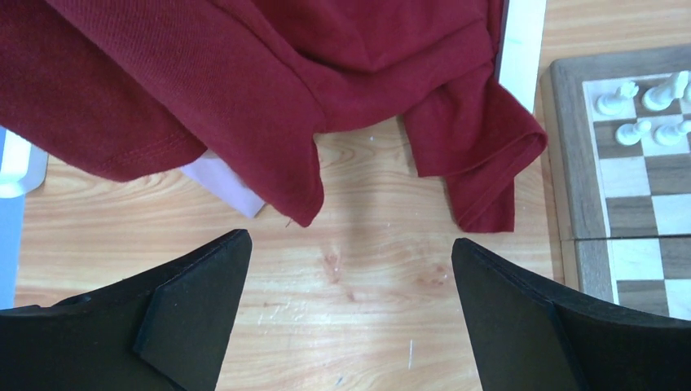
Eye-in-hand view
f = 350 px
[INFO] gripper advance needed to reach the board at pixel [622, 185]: 94 mm.
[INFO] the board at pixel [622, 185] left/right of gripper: Right.
